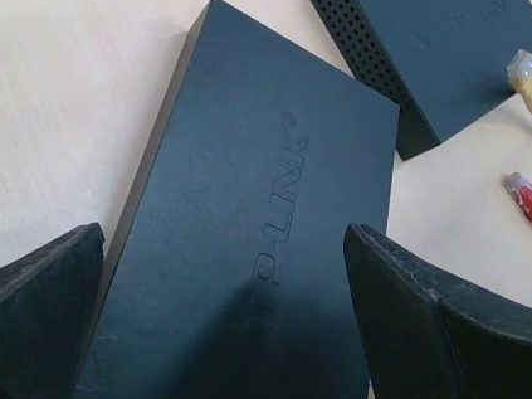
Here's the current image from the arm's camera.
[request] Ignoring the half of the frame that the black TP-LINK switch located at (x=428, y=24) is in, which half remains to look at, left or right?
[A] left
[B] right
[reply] [A] left
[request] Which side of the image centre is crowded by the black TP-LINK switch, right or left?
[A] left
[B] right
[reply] [B] right
